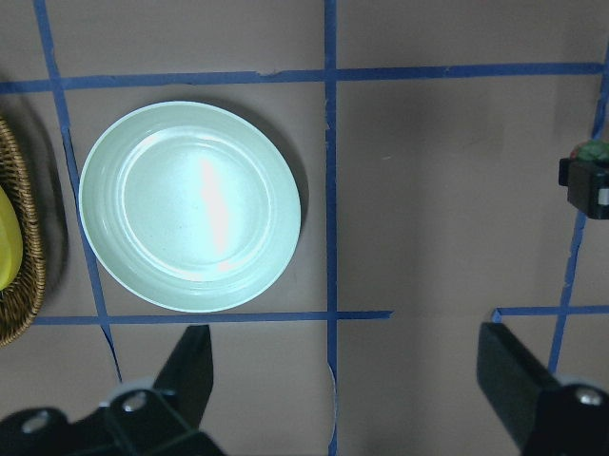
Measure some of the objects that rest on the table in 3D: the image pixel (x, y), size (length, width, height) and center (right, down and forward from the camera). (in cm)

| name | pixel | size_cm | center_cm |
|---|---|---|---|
| light green plate | [188, 206] | [19.2, 19.0, 2.2] | [-10.2, -1.6, 41.2] |

